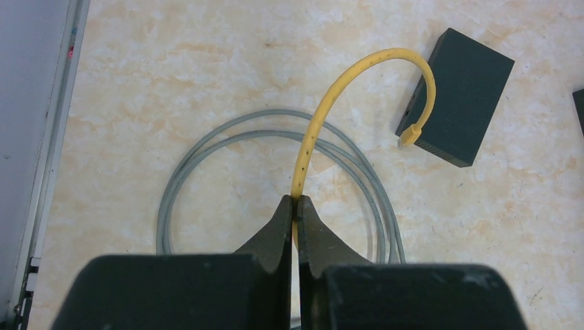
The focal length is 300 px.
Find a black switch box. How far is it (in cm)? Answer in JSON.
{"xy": [471, 69], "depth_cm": 38.5}
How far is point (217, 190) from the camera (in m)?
0.373
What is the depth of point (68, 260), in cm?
35.2
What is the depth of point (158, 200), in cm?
36.7
